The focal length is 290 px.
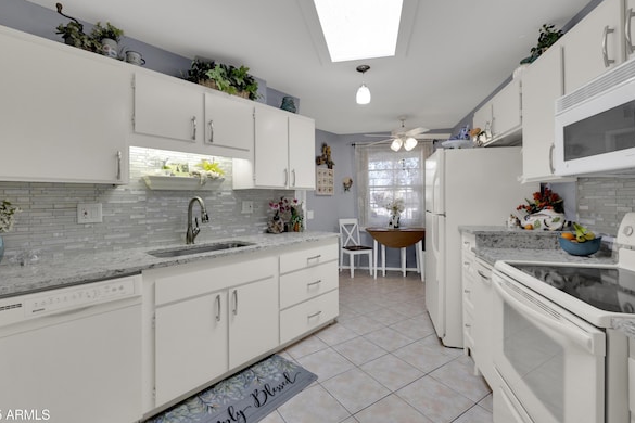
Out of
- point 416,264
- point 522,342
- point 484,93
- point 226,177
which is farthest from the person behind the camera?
point 416,264

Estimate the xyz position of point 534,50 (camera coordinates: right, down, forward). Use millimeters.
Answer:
(1471, -1093, 1898)

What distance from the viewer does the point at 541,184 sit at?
217cm

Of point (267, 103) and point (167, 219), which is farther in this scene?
point (267, 103)

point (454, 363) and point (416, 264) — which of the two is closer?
point (454, 363)

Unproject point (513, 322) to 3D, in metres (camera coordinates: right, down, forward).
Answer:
(0.86, 0.48, 1.25)

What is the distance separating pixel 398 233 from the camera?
431 cm

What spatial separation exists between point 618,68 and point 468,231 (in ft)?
3.94

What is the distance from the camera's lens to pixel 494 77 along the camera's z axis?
2.72 meters

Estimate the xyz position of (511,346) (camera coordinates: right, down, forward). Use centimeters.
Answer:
(86, 60, 128)

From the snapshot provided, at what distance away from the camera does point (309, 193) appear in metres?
4.55

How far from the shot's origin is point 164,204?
214cm

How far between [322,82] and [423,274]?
122 inches

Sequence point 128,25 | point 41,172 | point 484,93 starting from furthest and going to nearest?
point 484,93 → point 128,25 → point 41,172

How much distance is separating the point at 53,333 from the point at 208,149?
54.3 inches

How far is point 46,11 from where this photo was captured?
65.1 inches

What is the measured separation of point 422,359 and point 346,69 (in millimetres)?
2478

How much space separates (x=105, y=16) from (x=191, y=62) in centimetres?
62

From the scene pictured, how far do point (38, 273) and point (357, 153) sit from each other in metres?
4.49

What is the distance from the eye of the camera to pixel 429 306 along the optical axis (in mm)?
2933

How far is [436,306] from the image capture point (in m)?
2.54

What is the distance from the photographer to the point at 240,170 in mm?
2543

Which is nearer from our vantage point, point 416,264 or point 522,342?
point 522,342
